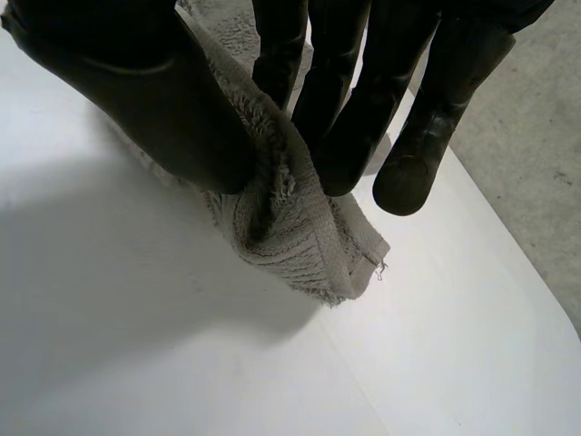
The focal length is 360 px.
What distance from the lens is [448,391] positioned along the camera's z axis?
0.232m

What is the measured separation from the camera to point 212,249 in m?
0.165

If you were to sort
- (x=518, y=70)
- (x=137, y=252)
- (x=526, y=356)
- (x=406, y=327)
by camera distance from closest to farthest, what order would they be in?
(x=137, y=252)
(x=406, y=327)
(x=526, y=356)
(x=518, y=70)

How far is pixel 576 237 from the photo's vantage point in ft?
1.839

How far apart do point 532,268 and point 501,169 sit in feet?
0.559

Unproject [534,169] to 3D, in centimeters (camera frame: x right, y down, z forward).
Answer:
(39.7, -7.3, 57.0)

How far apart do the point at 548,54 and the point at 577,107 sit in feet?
0.295

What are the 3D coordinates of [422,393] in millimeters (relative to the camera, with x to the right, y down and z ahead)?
(81, 107, 212)

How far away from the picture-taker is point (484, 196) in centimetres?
61.8

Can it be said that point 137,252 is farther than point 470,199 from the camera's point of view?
No

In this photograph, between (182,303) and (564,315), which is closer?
(182,303)

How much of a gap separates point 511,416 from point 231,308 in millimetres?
256

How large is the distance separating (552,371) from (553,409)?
0.068 m

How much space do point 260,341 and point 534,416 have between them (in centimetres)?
28.6

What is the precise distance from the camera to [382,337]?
215mm

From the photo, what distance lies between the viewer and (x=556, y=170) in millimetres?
554

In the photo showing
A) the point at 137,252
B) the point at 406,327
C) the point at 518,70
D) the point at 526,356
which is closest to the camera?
the point at 137,252

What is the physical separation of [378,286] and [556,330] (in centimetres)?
41.9

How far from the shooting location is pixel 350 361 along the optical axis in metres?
0.187

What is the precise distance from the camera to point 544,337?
17.01 inches

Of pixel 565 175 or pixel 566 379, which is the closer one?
pixel 566 379

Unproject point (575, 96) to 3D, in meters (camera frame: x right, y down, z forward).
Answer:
(0.423, -0.174, 0.520)

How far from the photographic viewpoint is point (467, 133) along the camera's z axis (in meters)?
0.611
